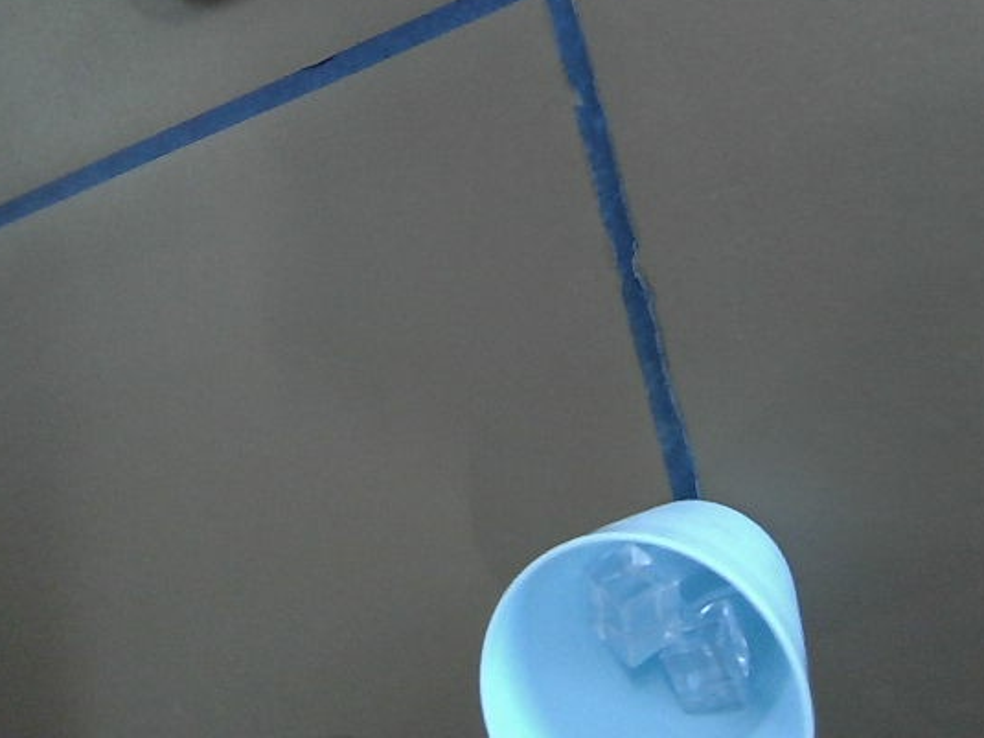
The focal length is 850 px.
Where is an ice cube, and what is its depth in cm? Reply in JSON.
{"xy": [709, 659], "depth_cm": 25.6}
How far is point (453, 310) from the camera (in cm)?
30.2
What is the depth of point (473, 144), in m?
0.300
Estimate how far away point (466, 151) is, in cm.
30.1
